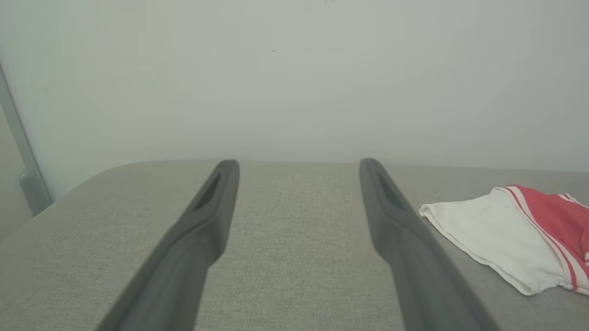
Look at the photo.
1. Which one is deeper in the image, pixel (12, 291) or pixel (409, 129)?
The more distant is pixel (409, 129).
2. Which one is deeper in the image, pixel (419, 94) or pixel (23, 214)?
The more distant is pixel (23, 214).
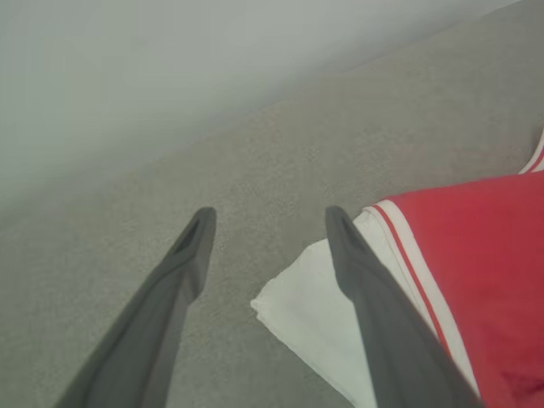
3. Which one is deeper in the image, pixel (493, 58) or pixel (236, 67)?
The more distant is pixel (236, 67).
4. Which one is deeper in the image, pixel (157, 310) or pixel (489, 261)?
The more distant is pixel (489, 261).
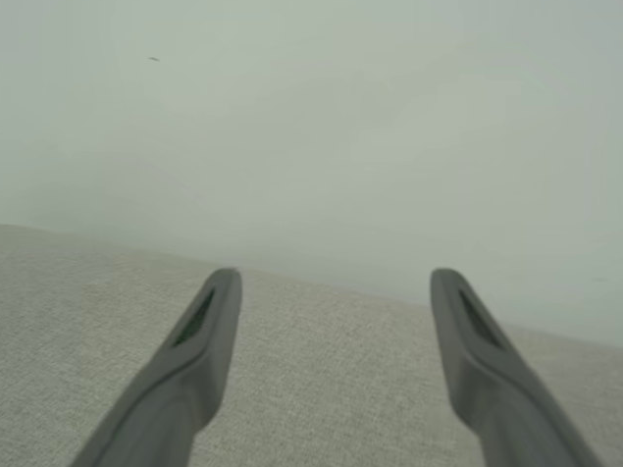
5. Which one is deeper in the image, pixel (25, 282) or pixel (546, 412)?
The more distant is pixel (25, 282).
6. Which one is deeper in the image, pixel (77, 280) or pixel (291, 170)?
The more distant is pixel (291, 170).
